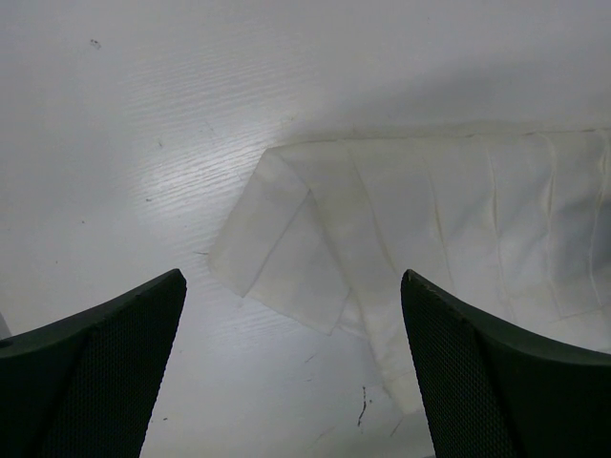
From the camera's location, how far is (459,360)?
9.0 cm

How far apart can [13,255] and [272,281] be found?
0.20m

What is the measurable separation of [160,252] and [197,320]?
2.48 inches

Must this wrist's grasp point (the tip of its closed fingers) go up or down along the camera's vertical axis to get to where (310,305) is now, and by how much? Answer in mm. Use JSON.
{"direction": "down", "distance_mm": 43}

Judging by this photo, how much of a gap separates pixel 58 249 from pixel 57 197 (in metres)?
0.04

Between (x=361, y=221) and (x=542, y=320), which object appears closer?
(x=361, y=221)

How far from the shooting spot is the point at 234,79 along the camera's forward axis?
27.0 centimetres

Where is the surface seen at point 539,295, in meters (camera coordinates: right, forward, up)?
(0.197, 0.312, -0.053)

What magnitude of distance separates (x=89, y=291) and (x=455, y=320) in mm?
298

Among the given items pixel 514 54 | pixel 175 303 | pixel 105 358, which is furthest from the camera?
pixel 514 54

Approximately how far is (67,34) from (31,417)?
286mm

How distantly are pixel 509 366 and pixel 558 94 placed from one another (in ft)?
0.93

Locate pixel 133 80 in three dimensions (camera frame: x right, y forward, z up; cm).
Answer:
(-12.4, 26.8, 11.0)

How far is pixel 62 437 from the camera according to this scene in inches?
2.99

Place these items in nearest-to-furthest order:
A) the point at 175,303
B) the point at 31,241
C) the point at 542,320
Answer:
the point at 175,303
the point at 31,241
the point at 542,320

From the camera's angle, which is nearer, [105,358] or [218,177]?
[105,358]

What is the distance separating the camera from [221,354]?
1.035ft

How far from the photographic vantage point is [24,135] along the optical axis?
10.80 inches

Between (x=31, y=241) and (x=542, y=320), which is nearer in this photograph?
(x=31, y=241)

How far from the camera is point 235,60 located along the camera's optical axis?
0.878 ft

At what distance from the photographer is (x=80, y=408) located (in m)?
0.08

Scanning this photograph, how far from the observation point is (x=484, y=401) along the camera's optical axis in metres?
0.08

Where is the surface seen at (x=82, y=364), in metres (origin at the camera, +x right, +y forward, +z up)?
(-0.048, 0.081, -0.029)

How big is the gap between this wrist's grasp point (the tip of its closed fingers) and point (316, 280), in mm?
156

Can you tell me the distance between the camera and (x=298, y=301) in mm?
307

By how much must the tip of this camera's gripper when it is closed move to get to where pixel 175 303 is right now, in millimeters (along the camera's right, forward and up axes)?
(-42, -12, -10)

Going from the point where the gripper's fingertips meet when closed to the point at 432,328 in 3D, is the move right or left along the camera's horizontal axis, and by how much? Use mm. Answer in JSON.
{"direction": "right", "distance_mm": 43}
